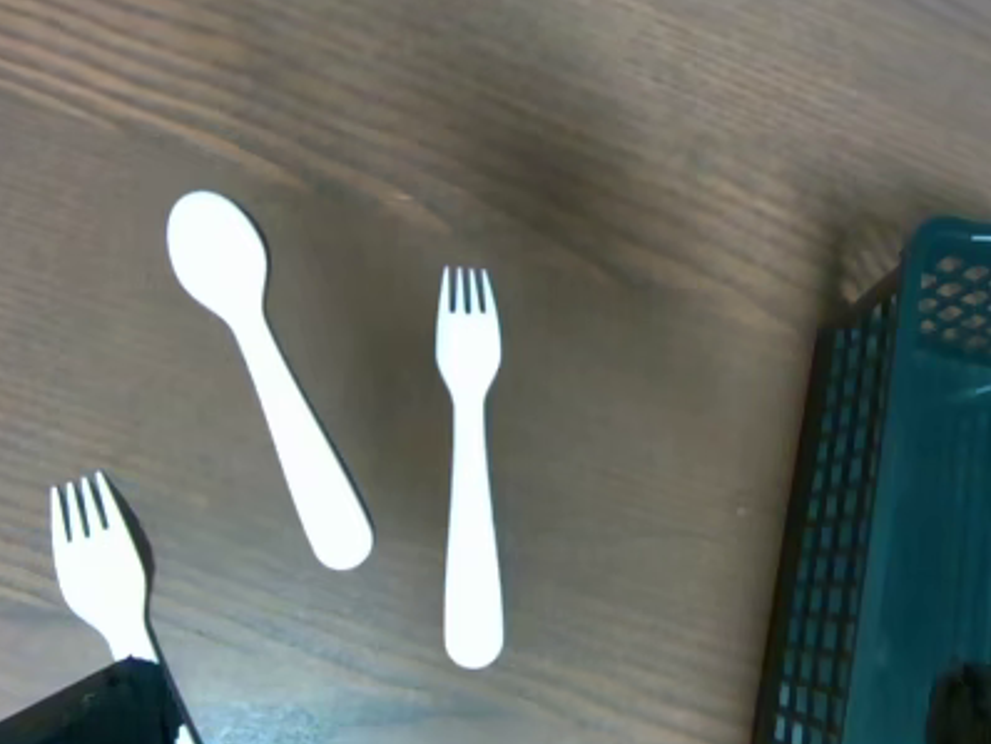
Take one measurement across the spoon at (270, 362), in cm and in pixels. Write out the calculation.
Physical size ~ 16.0 cm
Endpoints: (187, 194), (366, 555)
Size in the image = sqrt((366 - 187)**2 + (555 - 194)**2) = 403 px
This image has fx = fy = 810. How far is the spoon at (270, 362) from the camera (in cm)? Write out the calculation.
Distance = focal length * physical size / size in the image = 810 * 16.0 / 403 = 32.2 cm
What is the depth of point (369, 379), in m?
0.321
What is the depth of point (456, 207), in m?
0.341
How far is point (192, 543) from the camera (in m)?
0.297
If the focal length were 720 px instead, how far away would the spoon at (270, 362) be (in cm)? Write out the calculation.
Distance = focal length * physical size / size in the image = 720 * 16.0 / 403 = 28.6 cm
